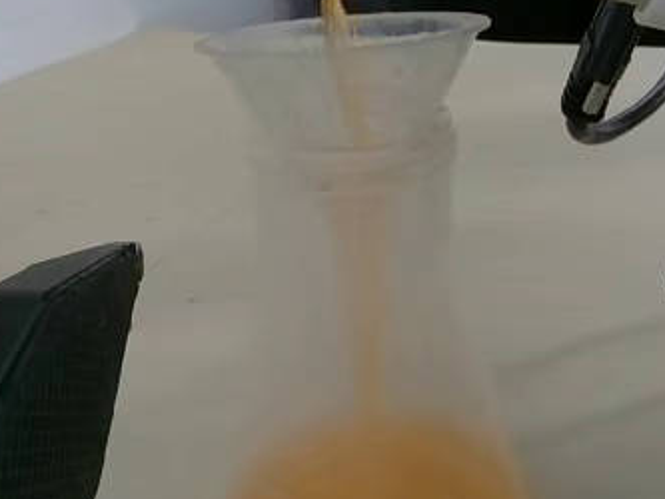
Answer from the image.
- What is the distance between the camera and the surface at [656, 14] (inches)?
- 6.1 inches.
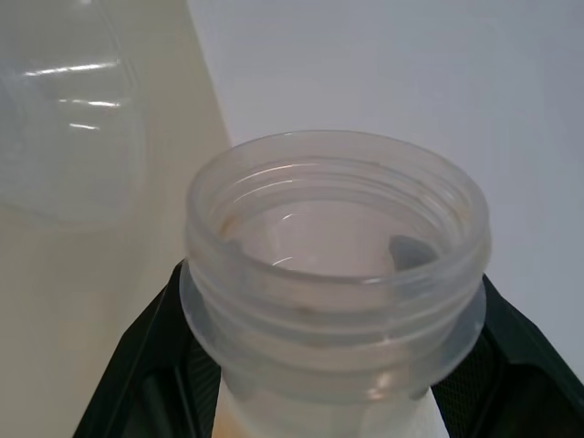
- What is the distance between the camera and the surface at [176, 316] (inches)?
- 2.6 inches.
